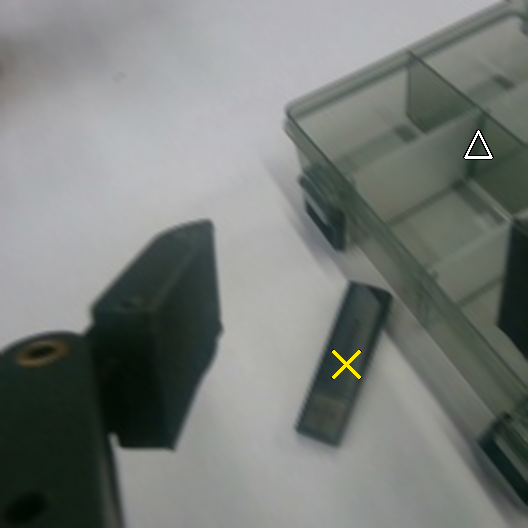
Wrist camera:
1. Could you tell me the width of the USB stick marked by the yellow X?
17 mm
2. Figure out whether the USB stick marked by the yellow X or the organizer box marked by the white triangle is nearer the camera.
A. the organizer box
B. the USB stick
B. the USB stick
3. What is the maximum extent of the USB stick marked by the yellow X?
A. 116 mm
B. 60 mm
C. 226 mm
B. 60 mm
